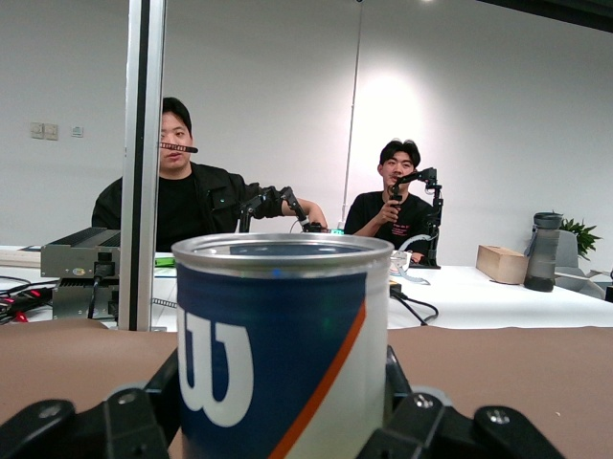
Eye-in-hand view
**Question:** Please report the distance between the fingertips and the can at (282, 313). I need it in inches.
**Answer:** approx. 3.2 inches

